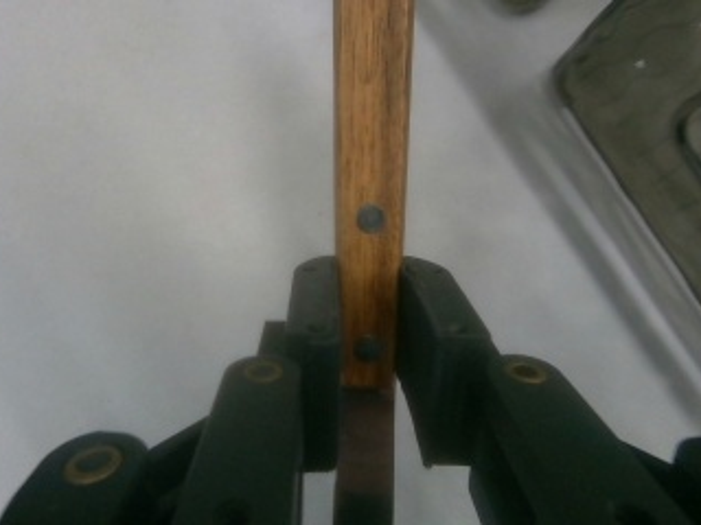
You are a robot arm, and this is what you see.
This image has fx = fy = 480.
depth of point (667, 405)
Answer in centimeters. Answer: Around 15.1 cm.
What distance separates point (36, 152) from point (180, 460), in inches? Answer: Close to 5.3 in.
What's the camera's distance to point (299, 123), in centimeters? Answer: Estimated at 15.4 cm.
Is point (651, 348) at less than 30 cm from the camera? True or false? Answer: True.
